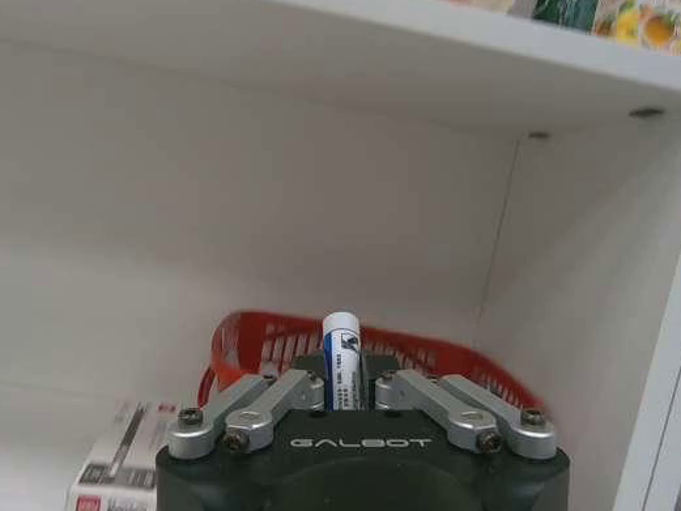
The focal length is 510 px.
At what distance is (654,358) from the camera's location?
29.6 cm

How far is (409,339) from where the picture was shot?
0.515 meters

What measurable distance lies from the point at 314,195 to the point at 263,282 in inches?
3.93

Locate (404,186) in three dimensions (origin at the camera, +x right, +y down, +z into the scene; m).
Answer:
(0.063, -0.069, 0.508)

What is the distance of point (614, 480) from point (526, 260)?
7.84 inches

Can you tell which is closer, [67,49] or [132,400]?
[67,49]

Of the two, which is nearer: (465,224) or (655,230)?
(655,230)

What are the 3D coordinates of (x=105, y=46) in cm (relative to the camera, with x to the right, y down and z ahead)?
(-19.4, -17.2, 40.7)

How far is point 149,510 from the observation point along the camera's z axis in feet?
1.088

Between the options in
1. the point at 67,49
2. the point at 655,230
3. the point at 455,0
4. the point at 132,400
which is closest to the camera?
the point at 455,0

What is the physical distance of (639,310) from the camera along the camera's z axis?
0.312 meters

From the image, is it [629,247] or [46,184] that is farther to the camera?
[46,184]

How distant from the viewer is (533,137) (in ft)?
1.586

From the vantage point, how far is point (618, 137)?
0.359 meters

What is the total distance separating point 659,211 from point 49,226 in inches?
19.47

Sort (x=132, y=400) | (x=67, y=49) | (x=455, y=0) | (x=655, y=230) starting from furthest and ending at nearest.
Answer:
(x=132, y=400) > (x=67, y=49) > (x=655, y=230) > (x=455, y=0)

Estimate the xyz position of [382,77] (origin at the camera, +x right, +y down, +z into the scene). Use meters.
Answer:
(0.029, -0.124, 0.355)

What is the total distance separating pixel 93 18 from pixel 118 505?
324 mm

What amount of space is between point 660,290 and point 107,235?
1.466ft

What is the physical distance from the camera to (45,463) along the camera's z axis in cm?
37.7

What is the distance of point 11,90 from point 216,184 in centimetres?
20.6

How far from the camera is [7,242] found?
0.469 m

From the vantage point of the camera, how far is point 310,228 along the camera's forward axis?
1.647ft
